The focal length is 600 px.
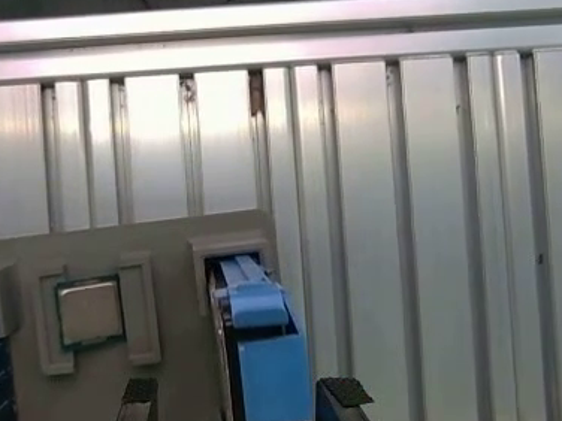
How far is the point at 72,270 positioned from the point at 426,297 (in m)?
0.203

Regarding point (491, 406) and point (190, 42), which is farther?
point (491, 406)

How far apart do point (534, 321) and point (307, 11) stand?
0.737ft

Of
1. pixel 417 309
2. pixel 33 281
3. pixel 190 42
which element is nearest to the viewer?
pixel 33 281

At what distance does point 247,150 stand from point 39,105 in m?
0.123

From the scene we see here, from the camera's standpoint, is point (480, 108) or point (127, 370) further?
point (480, 108)

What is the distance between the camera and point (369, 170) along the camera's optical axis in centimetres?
35.4

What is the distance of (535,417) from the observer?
0.372 meters

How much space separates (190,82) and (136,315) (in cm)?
13.7

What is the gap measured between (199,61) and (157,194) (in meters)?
0.081

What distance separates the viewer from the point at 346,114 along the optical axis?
0.350m

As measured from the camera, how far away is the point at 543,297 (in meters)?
0.373

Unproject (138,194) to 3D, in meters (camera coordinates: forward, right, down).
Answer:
(0.333, -0.082, -0.009)

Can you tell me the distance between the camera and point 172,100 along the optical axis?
1.099 feet

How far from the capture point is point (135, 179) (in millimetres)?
333

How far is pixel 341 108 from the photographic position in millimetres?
350

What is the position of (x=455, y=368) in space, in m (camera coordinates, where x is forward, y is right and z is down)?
(0.365, 0.099, 0.091)

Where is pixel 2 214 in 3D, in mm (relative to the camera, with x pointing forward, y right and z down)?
(322, -159, 3)

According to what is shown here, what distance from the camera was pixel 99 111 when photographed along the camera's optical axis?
32.9cm

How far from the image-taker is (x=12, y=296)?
30.9 cm

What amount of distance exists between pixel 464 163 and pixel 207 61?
0.532 feet

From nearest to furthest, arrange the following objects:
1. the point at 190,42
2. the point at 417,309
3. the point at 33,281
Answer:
the point at 33,281 → the point at 190,42 → the point at 417,309
